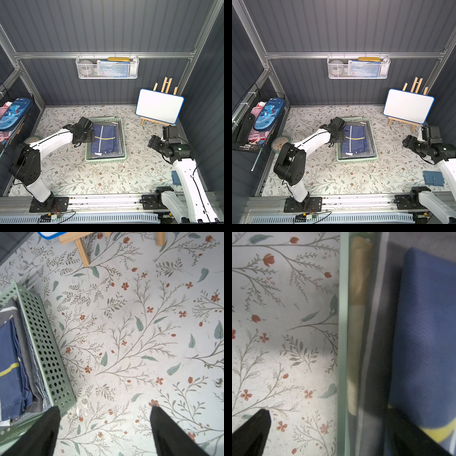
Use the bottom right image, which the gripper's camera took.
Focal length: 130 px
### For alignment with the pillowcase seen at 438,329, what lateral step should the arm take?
With respect to the gripper tips, the lateral displacement of the pillowcase seen at 438,329 is 6.7 cm to the right.

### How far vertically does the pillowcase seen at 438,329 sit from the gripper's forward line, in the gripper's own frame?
The up/down offset of the pillowcase seen at 438,329 from the tool axis, in the end effector's frame, is 6.1 cm up.

